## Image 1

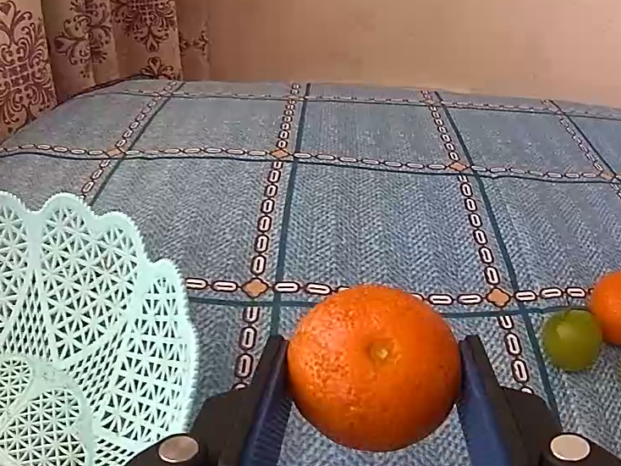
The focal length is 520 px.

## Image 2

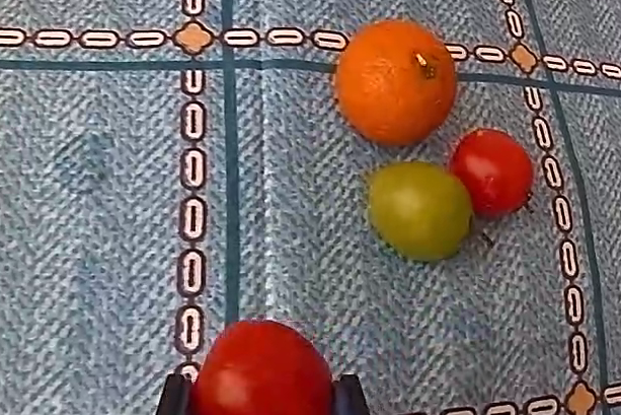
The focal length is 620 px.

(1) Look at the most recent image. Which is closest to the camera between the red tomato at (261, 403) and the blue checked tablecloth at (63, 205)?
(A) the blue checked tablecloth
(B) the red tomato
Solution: (B)
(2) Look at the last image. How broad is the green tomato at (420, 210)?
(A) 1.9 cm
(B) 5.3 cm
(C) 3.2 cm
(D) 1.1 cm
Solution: (C)
